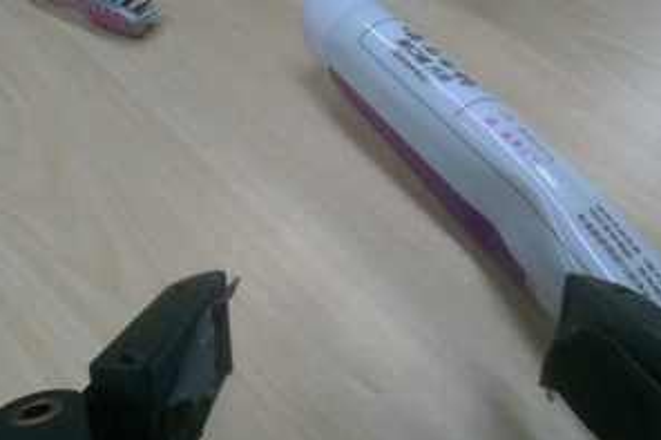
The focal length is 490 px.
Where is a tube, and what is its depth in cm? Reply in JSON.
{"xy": [530, 208], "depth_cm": 12.4}
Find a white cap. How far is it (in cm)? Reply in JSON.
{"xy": [320, 27], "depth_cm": 16.5}
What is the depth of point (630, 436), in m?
0.073
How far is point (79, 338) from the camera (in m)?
0.137
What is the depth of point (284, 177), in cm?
16.4
